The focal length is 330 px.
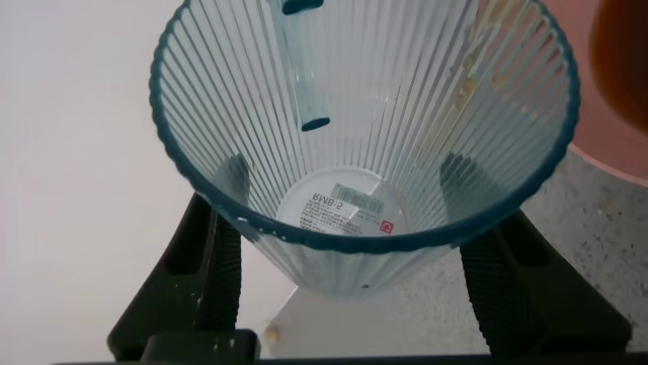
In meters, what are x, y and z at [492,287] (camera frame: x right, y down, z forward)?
(0.047, 0.028, 0.087)

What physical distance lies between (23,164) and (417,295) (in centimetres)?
49.5

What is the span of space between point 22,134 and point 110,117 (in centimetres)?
8.7

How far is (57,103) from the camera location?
344 millimetres

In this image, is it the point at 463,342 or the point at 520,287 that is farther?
the point at 463,342

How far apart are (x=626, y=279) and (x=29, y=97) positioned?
1.741ft

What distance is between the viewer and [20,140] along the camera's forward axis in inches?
13.89

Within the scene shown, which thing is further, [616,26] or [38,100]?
[38,100]

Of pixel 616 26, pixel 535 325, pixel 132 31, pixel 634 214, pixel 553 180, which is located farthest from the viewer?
pixel 132 31

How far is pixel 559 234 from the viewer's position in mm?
247

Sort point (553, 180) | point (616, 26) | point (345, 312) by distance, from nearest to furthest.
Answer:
1. point (616, 26)
2. point (553, 180)
3. point (345, 312)

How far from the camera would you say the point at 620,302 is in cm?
21.8

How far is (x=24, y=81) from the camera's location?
319mm

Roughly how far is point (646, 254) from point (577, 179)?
5.8 cm

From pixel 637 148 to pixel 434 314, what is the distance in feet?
0.95

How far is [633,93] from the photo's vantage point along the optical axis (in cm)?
17.4

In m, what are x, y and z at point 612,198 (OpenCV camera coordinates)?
(0.195, 0.011, 0.214)

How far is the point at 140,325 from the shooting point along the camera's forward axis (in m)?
0.07

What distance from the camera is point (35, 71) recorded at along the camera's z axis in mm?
316

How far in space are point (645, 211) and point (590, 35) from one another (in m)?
0.11

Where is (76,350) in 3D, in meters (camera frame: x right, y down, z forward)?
(-0.468, 0.328, 0.628)

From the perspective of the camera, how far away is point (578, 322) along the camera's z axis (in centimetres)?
6.6

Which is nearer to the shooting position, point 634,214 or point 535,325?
point 535,325
